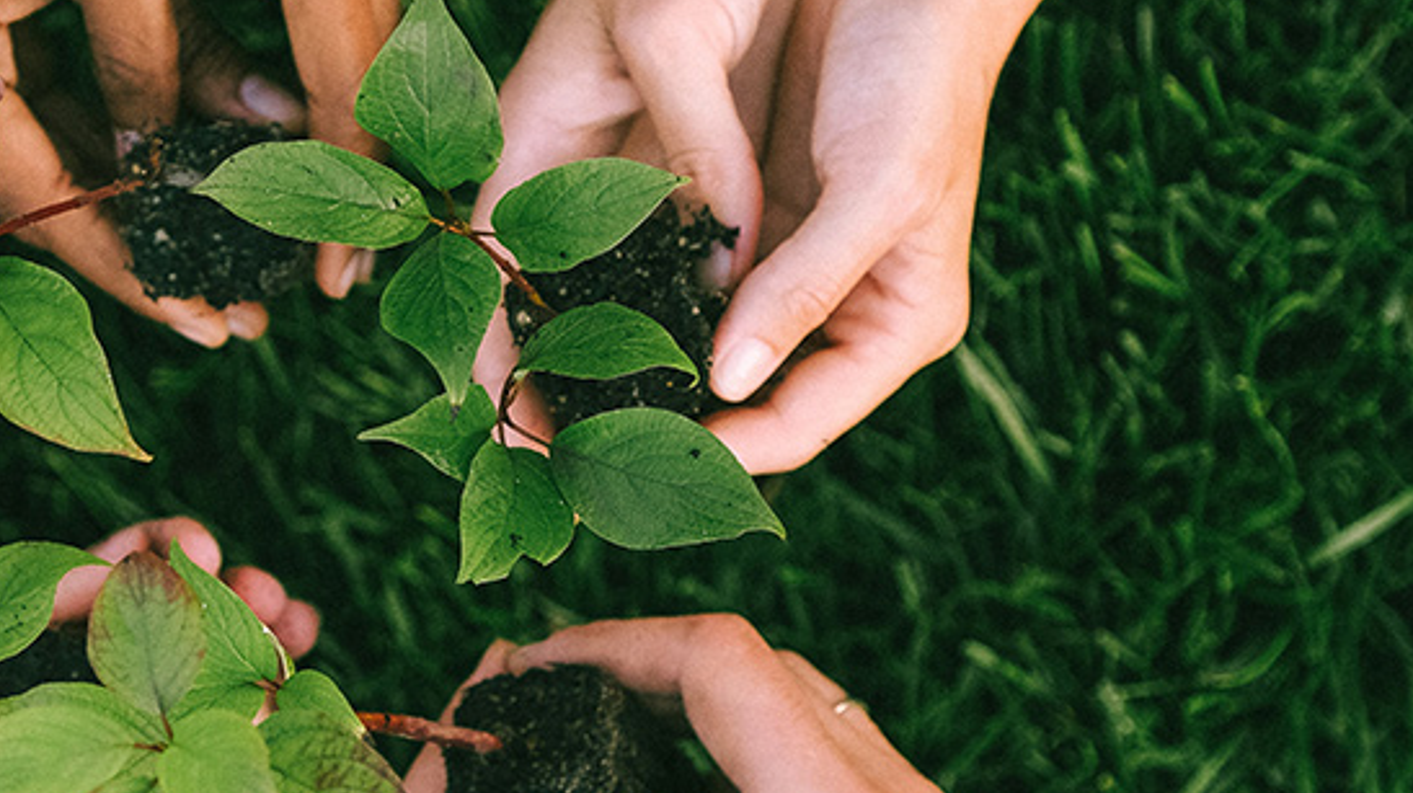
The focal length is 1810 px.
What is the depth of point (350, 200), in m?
0.447
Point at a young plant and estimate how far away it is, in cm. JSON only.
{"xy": [133, 732], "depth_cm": 41.5}
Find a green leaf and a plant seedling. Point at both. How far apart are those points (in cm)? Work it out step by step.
Green leaf: at (37, 750), depth ≈ 40.6 cm
Plant seedling: at (463, 293), depth ≈ 45.2 cm
Difference across the image ≈ 14.4 cm
Depth difference = 45.2 − 40.6 = 4.6 cm
Total distance = √(difference across the image² + depth difference²) = √(14.4² + 4.6²) = 15.1 cm
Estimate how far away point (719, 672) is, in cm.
65.3
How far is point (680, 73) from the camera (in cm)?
61.3
